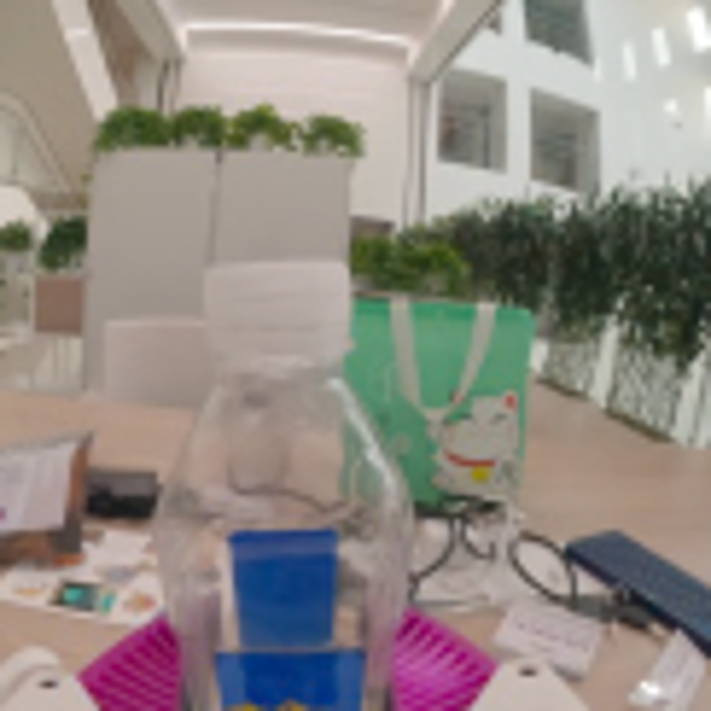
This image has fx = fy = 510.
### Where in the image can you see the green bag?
[451, 364]

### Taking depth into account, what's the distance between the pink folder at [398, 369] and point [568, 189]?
no pink folder in this image

